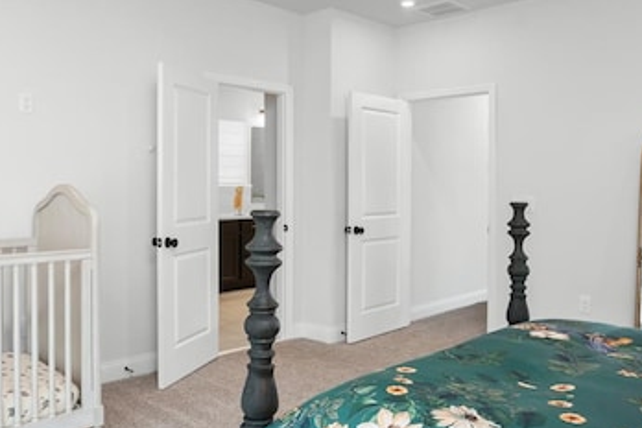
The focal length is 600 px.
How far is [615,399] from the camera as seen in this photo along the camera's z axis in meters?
1.52

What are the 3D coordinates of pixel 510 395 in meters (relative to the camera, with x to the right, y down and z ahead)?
(0.47, 0.45, 1.54)

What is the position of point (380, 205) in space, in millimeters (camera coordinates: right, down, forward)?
(476, -72, 4910)

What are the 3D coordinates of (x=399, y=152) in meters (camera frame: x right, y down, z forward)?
(0.64, -0.52, 5.05)

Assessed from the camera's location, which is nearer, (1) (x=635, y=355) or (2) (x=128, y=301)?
(1) (x=635, y=355)

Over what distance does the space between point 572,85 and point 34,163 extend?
142 inches

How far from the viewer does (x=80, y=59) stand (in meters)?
3.49

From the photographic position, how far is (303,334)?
4.85 metres

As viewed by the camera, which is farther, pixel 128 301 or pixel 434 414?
pixel 128 301

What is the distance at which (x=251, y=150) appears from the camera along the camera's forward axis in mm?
7293

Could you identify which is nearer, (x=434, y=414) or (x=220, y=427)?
(x=434, y=414)

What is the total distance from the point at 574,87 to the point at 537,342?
2.82 meters

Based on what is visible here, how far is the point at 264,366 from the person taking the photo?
181 cm

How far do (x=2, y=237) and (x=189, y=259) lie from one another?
3.58 ft

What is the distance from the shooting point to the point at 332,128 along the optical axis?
184 inches

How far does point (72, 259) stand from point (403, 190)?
3.07 metres

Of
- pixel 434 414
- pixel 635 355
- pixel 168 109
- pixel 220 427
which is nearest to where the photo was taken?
pixel 434 414

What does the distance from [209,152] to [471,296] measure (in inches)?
139

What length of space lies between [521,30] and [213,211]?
2634mm

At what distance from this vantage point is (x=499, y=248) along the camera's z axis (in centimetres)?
466

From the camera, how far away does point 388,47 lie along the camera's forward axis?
5151mm

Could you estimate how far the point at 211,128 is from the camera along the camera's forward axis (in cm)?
398

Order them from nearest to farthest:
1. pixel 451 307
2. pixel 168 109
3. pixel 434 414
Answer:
pixel 434 414 < pixel 168 109 < pixel 451 307
